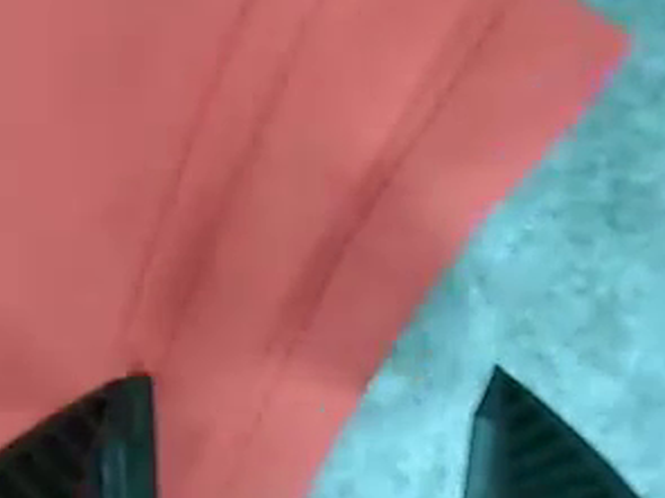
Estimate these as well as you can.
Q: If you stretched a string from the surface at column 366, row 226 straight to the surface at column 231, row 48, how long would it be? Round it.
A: As the crow flies, the surface at column 366, row 226 to the surface at column 231, row 48 is 1 inch.
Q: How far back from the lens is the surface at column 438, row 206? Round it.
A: Measured from the camera, the surface at column 438, row 206 is 5 inches away.
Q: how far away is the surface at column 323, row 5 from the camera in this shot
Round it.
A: From where the picture was taken, the surface at column 323, row 5 is about 4 inches away.
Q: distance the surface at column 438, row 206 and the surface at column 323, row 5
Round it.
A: The direct distance between the surface at column 438, row 206 and the surface at column 323, row 5 works out to 1 inch.
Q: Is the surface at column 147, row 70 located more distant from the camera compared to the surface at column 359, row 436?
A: No.
